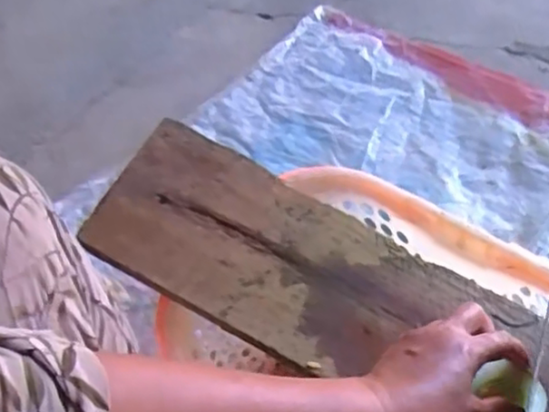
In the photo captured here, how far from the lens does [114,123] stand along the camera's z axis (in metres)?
1.18

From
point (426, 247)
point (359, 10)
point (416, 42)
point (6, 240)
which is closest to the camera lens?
point (6, 240)

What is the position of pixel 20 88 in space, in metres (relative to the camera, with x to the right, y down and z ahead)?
(-0.360, -0.164, 1.054)

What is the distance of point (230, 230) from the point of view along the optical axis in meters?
0.64

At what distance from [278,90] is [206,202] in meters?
0.51

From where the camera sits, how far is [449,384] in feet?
1.38

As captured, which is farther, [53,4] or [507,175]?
[53,4]

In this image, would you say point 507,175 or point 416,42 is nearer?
point 507,175

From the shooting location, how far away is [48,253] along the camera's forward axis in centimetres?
41.1

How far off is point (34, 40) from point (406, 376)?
0.83m

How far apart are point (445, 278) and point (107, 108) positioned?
30.51 inches

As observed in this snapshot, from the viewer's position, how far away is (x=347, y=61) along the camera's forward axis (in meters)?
1.17

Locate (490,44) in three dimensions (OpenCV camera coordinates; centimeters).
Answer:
(38.6, -28.8, 116.4)

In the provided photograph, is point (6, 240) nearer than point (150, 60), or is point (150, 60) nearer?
point (6, 240)

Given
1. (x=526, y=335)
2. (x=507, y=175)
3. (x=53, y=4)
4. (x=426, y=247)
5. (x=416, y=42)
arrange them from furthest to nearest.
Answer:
(x=416, y=42) → (x=53, y=4) → (x=507, y=175) → (x=426, y=247) → (x=526, y=335)

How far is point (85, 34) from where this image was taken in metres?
1.12

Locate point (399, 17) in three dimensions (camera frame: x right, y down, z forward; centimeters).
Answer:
(22.8, -33.3, 119.9)

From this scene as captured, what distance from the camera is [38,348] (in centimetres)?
34.4

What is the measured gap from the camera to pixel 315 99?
1.11 metres

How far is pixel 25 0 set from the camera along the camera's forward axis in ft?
3.35

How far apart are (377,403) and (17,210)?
24.2 cm

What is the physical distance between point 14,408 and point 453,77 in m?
0.93

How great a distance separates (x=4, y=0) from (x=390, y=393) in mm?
822
